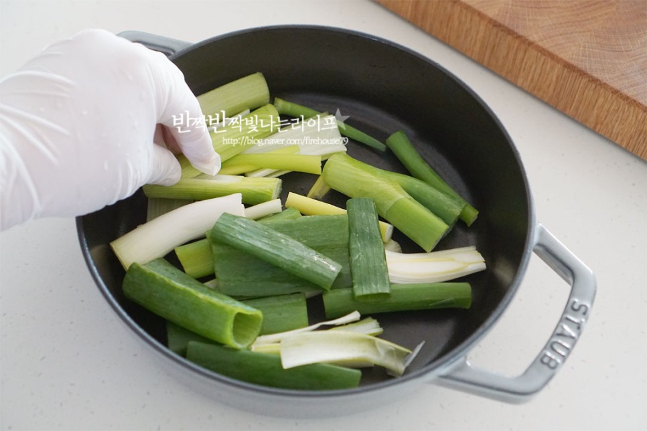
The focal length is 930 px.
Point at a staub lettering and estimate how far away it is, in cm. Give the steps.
Pixel: (564, 334)
Opposite edges: (548, 367), (583, 302)
Size in the image = √((583 − 548)² + (367 − 302)²) = 74 px
True size ≈ 3.8 cm
Depth = focal length × true size / size in the image = 930 × 3.8 / 74 = 47.8 cm
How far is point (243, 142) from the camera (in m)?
0.62
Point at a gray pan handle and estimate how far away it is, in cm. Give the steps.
Pixel: (554, 345)
Opposite edges: (489, 397), (585, 266)
Size in the image = √((585 − 489)² + (397 − 266)²) = 162 px
True size ≈ 8.4 cm
Depth = focal length × true size / size in the image = 930 × 8.4 / 162 = 48.2 cm
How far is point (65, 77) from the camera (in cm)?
48.6
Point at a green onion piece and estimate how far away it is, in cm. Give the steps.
Pixel: (270, 369)
Opposite edges: (186, 355), (357, 384)
Size in the image = √((357 − 186)² + (384 − 355)²) = 173 px
True size ≈ 9.4 cm
Depth = focal length × true size / size in the image = 930 × 9.4 / 173 = 50.5 cm
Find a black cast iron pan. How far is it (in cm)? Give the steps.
Pixel: (439, 138)
Opposite edges: (126, 34), (580, 327)
Size in the image = √((580 − 126)² + (327 − 34)²) = 540 px
True size ≈ 35.6 cm
Depth = focal length × true size / size in the image = 930 × 35.6 / 540 = 61.3 cm
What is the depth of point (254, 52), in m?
0.64
